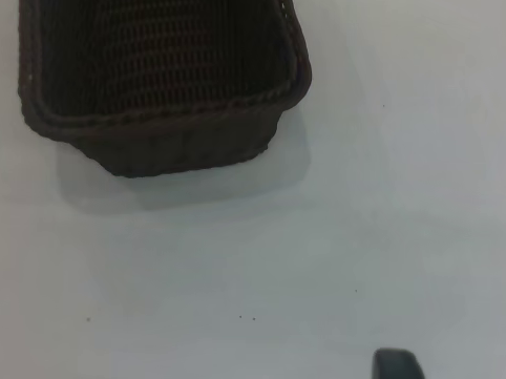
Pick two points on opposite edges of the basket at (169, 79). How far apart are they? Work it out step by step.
Real span: about 20.1 cm
Edges: (19, 78), (311, 78)
Span in pixels = 311 - 19 = 292 px
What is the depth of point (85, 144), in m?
0.44
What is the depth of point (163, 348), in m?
0.45
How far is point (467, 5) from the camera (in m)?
0.64
